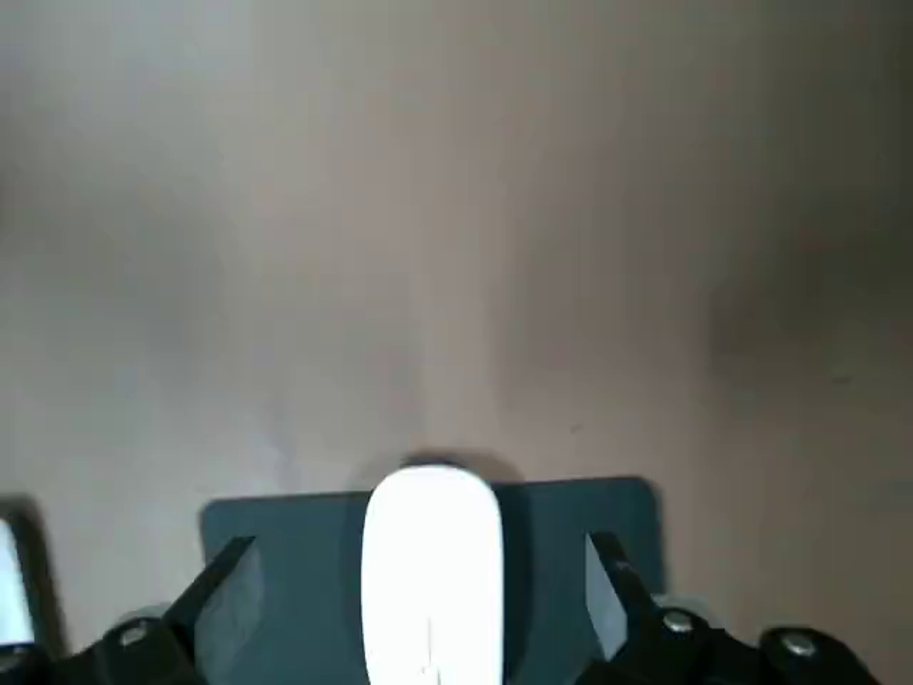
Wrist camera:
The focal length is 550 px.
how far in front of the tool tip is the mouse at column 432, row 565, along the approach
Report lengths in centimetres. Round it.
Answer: 7 centimetres or so.
